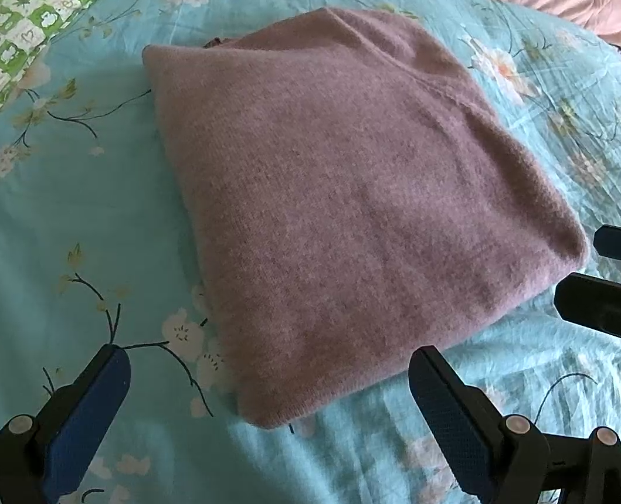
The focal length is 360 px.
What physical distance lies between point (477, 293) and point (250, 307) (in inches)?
4.74

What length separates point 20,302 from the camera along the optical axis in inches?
7.24

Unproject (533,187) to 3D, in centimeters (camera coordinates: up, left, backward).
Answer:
(4.2, -15.1, -20.6)

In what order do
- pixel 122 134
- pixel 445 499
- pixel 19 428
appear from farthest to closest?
pixel 122 134 → pixel 445 499 → pixel 19 428

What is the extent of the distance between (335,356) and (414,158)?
0.120 metres

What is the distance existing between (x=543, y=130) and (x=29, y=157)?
0.541 m

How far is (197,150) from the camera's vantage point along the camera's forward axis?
190 mm

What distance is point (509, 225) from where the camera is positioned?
0.200 meters

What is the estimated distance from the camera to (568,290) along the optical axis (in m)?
0.140

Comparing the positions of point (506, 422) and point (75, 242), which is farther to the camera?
point (75, 242)

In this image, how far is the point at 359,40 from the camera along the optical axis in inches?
9.70

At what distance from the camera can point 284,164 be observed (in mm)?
187

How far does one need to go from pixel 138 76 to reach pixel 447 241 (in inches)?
12.18

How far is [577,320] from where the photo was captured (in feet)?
0.437

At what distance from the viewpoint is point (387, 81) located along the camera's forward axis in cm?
22.3

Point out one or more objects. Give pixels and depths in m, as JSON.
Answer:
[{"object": "green checked pillow", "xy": [12, 10], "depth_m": 0.259}, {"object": "mauve knitted garment", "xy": [352, 205], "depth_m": 0.186}]

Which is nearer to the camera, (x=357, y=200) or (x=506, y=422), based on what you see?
(x=506, y=422)

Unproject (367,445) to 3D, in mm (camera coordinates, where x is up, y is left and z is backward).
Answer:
(-102, -32, -171)
